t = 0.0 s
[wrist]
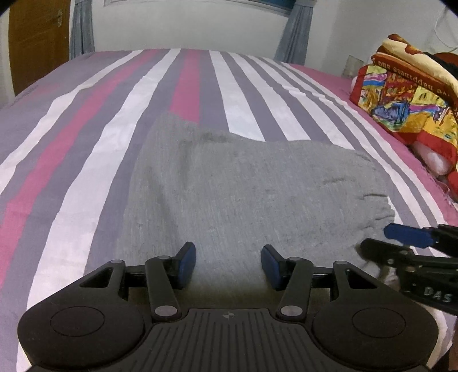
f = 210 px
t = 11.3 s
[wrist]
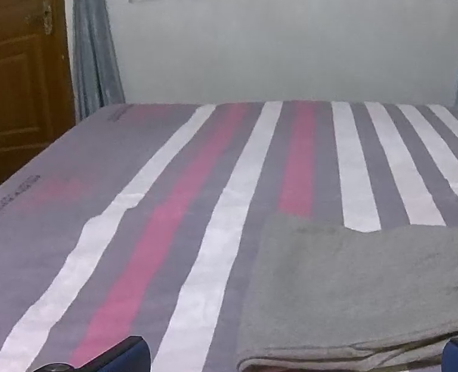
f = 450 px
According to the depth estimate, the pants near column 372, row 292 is 0.448 meters from the camera.
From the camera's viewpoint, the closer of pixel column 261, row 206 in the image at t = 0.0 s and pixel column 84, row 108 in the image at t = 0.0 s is pixel column 261, row 206 in the image at t = 0.0 s.
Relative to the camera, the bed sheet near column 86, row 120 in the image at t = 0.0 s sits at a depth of 0.308 meters.
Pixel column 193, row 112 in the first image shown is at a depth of 0.359 meters.
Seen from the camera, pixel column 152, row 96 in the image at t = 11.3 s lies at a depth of 2.182 meters.
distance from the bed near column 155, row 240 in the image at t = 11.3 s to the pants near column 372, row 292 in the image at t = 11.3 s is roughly 0.340 meters
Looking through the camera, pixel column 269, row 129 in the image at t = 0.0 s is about 0.364 meters away.
